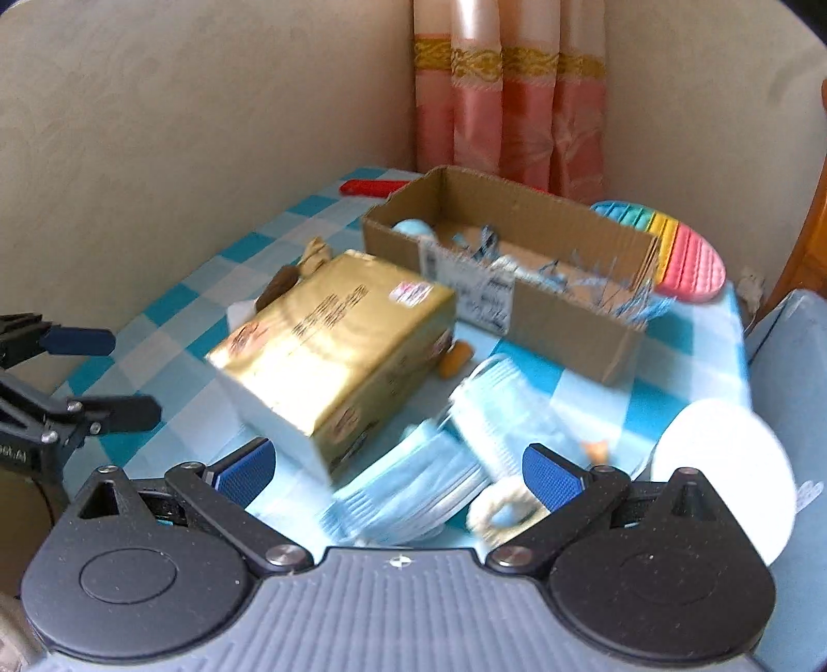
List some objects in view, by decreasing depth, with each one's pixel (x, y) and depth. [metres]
- pink curtain: [511, 89], 0.499 m
- red plastic object: [379, 188], 0.473 m
- beige scrunchie: [317, 253], 0.347 m
- colorful pop-it toy: [689, 269], 0.346 m
- cardboard box: [536, 228], 0.344 m
- light blue ball: [411, 227], 0.311 m
- small orange object: [461, 352], 0.267 m
- dark brown object: [288, 275], 0.257 m
- blue face mask: [495, 411], 0.212 m
- small orange object: [597, 453], 0.209 m
- cardboard box: [318, 371], 0.198 m
- blue face mask: [409, 492], 0.182 m
- beige scrunchie: [512, 490], 0.179 m

